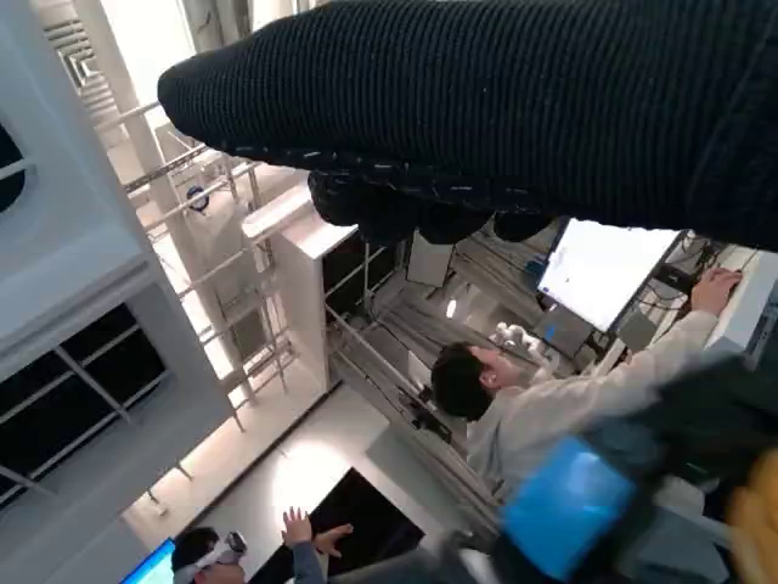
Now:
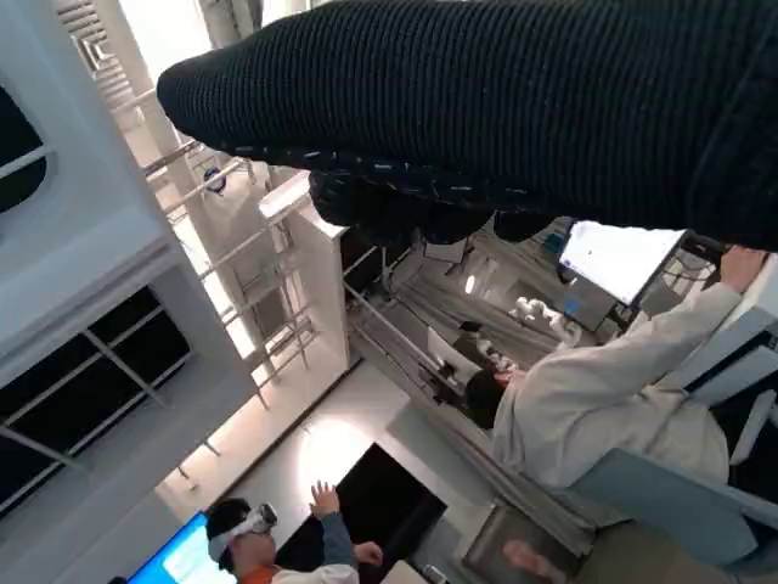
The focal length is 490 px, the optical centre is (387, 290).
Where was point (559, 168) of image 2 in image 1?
on the gripper
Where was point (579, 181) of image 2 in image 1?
on the gripper
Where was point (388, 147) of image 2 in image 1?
on the gripper
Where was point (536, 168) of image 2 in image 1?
on the gripper
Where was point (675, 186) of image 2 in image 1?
on the gripper
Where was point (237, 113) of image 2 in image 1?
on the gripper
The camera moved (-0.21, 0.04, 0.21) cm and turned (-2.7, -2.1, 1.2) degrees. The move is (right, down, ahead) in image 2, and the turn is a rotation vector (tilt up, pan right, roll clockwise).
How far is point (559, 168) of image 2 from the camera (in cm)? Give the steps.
In image 1: it moves with the camera, so can't triangulate
Depth ≈ 6.2 cm
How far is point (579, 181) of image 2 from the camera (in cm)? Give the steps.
In image 1: it moves with the camera, so can't triangulate
Depth ≈ 6.2 cm
